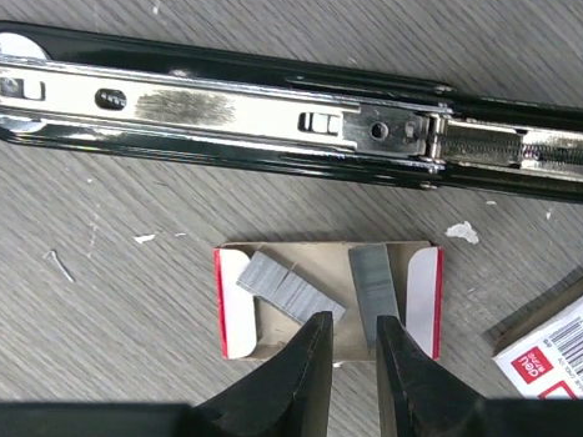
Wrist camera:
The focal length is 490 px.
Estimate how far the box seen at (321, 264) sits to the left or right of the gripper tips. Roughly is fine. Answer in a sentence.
Laterally, the box seen at (321, 264) lies away from the gripper tips by 1 cm to the left.

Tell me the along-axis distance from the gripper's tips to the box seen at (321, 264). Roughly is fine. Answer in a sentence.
The approach depth from the fingertips to the box seen at (321, 264) is about 2 cm.

